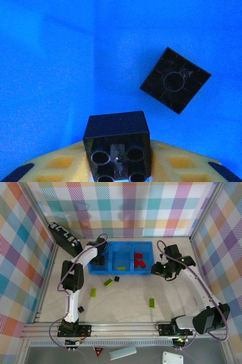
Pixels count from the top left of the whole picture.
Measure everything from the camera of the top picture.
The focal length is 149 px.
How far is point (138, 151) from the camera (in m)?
0.072
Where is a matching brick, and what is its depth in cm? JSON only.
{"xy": [175, 80], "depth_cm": 9.9}
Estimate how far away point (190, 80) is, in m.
0.096
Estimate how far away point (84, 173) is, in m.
0.069
